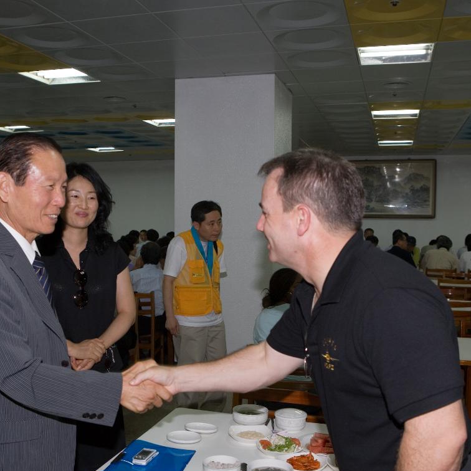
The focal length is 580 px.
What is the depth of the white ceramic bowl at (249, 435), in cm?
236.7
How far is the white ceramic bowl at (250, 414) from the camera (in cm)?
249.4
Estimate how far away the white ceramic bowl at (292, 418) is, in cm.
241.2
